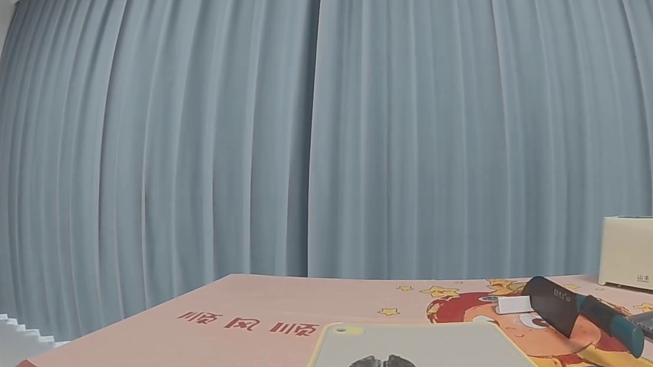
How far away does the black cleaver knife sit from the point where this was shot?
38.7 cm

